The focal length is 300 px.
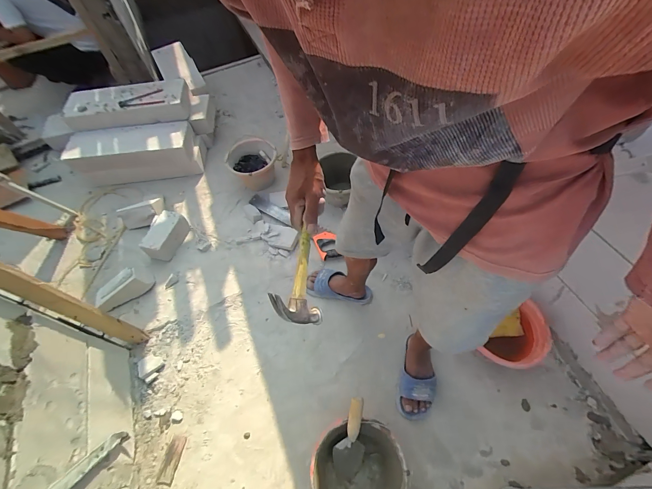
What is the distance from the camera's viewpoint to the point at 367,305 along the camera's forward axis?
1134 mm

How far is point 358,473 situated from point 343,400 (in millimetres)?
190

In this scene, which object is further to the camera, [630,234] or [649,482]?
[649,482]

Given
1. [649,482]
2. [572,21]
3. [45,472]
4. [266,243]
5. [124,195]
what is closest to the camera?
[572,21]

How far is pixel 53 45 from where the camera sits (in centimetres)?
158.8

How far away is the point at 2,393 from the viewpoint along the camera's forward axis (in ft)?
1.972

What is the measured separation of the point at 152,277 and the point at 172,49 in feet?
4.466

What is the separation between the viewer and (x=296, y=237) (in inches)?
49.80

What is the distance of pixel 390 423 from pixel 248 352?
52.4cm

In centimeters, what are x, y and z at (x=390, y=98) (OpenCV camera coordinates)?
(4.2, -9.4, 19.5)

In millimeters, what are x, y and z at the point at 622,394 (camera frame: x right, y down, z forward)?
(823, 417, 840)

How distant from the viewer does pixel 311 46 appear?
0.202m

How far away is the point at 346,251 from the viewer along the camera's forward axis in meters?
0.737

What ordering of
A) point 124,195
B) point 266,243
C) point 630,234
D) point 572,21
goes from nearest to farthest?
point 572,21, point 630,234, point 266,243, point 124,195

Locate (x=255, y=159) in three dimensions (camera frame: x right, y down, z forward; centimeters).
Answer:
(-32.9, -39.9, 141.8)

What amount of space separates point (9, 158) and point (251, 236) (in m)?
1.258

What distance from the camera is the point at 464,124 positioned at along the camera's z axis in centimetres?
26.3

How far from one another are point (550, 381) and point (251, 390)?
37.55 inches

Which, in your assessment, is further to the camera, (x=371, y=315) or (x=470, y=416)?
(x=371, y=315)

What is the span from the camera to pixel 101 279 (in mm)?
1160

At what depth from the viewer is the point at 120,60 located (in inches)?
61.89

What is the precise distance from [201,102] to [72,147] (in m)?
0.603
